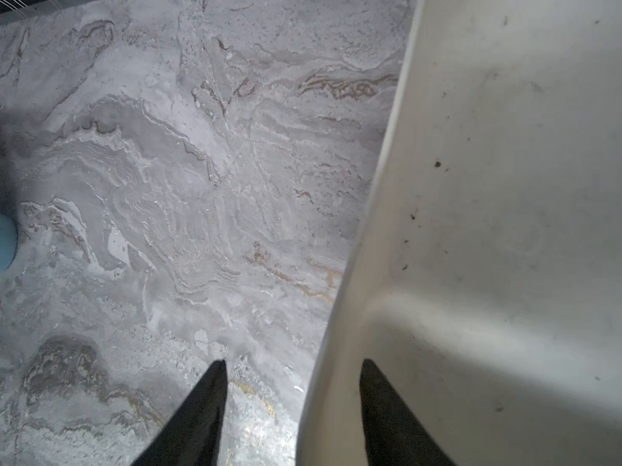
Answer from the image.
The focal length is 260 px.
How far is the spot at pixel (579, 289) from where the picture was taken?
4.2 inches
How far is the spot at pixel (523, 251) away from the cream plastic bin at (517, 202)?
0.8 inches
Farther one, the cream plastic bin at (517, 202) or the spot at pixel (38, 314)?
the spot at pixel (38, 314)
